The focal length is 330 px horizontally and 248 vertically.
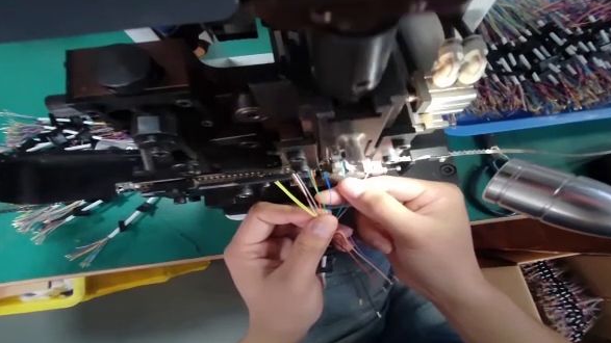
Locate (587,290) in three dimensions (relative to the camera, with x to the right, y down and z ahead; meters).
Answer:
(0.805, 0.452, 0.844)

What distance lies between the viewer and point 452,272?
20.2 cm

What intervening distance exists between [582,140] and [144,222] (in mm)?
483

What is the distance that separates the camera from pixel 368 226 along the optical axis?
217 millimetres

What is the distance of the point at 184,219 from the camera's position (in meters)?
0.343

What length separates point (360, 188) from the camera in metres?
0.206

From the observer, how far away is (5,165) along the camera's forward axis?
0.209 metres

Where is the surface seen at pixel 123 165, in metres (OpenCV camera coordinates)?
(-0.119, -0.004, 0.226)

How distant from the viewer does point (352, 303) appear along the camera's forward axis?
36.7cm

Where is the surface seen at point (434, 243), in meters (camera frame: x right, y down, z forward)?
(0.081, 0.061, 0.196)

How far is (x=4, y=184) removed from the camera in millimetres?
208

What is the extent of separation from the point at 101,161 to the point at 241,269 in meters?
0.133

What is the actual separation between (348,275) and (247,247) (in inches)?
7.48

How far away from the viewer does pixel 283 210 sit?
0.221m

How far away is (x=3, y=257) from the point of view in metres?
0.343
